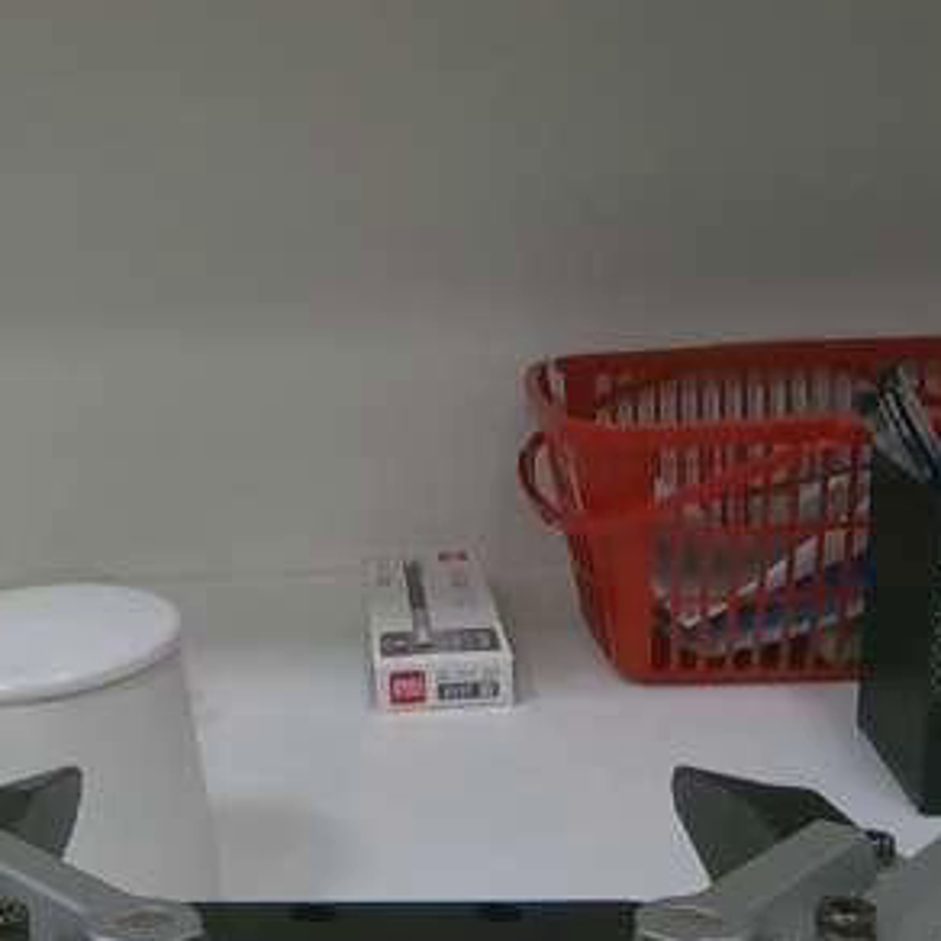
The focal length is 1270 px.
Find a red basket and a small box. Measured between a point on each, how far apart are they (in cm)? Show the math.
Red basket: pixel (707, 468), depth ~ 48.7 cm
Small box: pixel (433, 626), depth ~ 55.5 cm
Difference across the image ~ 12.0 cm
Depth difference = 55.5 - 48.7 = 6.8 cm
Total distance = sqrt(difference across the image**2 + depth difference**2) = sqrt(12.0**2 + 6.8**2) = 13.8 cm
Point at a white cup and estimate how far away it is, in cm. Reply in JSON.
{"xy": [75, 678], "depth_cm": 33.8}
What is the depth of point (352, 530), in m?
0.69
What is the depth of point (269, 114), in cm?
63.7
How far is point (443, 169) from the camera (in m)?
0.64
